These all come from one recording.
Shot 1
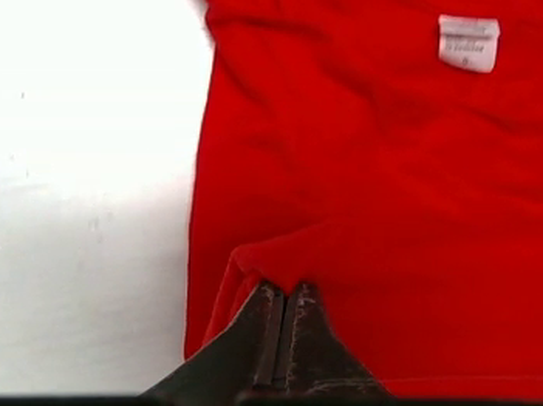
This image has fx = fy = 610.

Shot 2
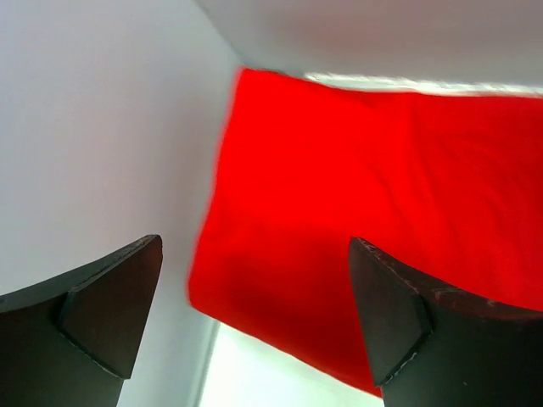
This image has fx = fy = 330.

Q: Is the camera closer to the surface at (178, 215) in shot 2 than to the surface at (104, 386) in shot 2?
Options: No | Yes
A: No
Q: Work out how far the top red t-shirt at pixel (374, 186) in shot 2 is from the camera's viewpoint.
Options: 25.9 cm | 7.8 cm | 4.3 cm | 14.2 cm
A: 25.9 cm
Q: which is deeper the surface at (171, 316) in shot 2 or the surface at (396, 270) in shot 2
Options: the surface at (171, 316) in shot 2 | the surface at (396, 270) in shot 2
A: the surface at (171, 316) in shot 2
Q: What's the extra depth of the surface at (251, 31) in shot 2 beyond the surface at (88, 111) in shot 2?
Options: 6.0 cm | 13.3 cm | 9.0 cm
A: 9.0 cm
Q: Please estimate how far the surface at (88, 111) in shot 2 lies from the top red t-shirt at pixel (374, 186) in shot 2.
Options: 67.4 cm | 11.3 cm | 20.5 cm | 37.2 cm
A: 20.5 cm
